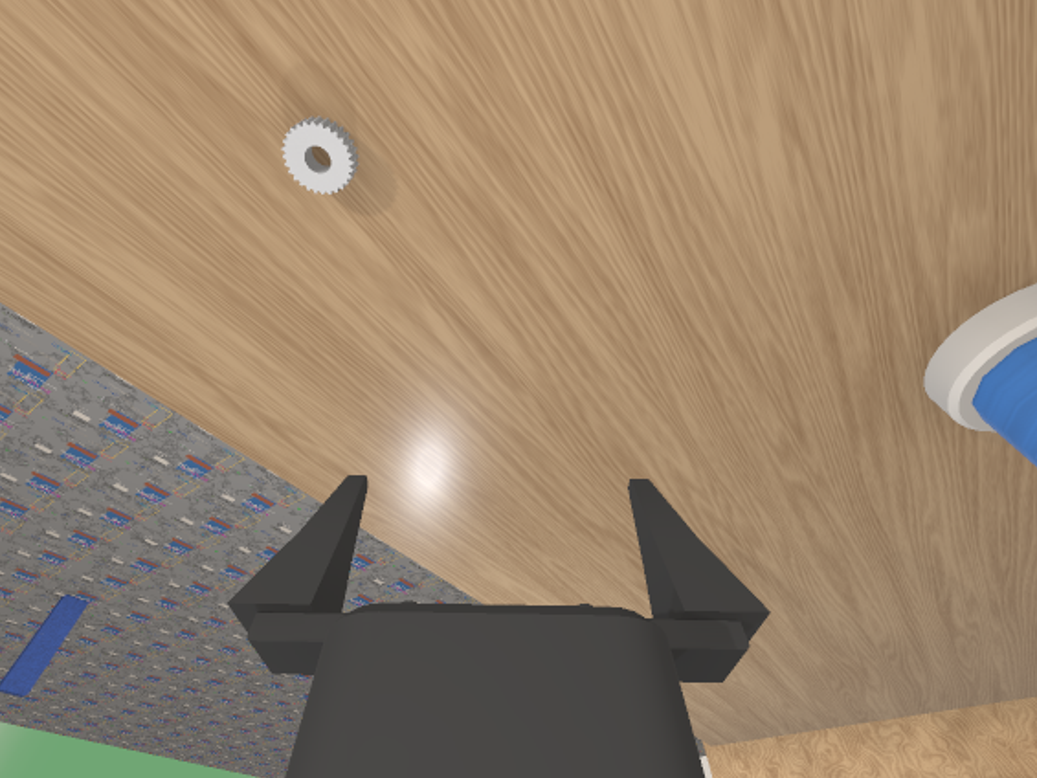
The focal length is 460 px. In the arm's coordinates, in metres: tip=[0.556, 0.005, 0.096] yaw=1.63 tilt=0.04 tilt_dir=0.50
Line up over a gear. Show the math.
Gear: at (307, 160)
Going straight down, the gripper lands at: (495, 301)
Offset right in the image ≈ -0.073 m
Offset up in the image ≈ 0.068 m
Image right, in the arm's axes = (cos(yaw), sin(yaw)) = (cos(1.63), sin(1.63)) = (-0.059, 0.998)
Image up, in the arm's axes = (-sin(yaw), cos(yaw)) = (-0.998, -0.059)
Move = offset right × image right + offset up × image up = -0.073 × (-0.059, 0.998) + 0.068 × (-0.998, -0.059) = (-0.064, -0.077) m
Goal = tip + move = (0.556, 0.005) + (-0.064, -0.077) = (0.492, -0.072) m
Distance to move = √((-0.064)² + (-0.077)²) = 0.100 m
Lined up already (within 0.02 m)? 0.100 ≥ 0.02, so no
